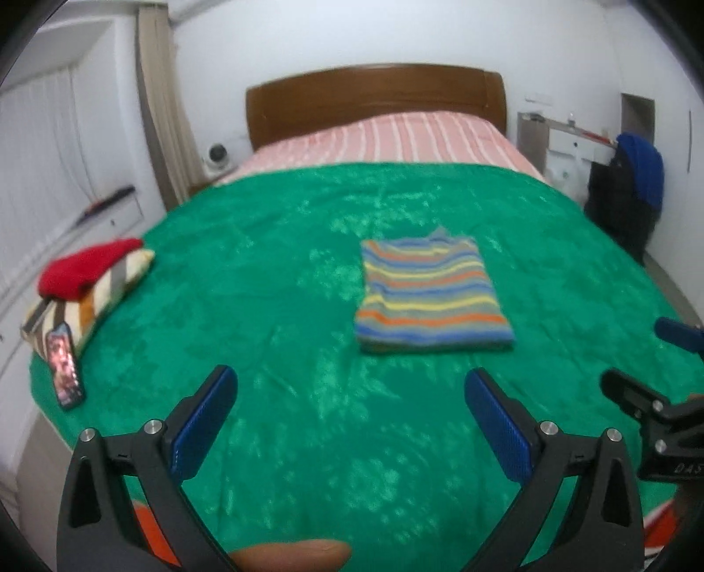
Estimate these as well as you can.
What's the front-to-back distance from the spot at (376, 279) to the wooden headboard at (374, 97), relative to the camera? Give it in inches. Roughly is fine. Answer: 46 inches.
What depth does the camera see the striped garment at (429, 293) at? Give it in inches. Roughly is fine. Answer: 15 inches.
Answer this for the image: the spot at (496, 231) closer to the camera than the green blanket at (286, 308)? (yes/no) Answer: No.
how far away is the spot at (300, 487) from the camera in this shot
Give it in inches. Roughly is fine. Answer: 8 inches.
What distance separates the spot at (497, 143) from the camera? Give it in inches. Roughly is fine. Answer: 51 inches.
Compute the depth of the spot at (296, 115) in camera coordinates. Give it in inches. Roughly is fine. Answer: 69 inches.
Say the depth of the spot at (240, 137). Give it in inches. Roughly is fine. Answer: 78 inches.
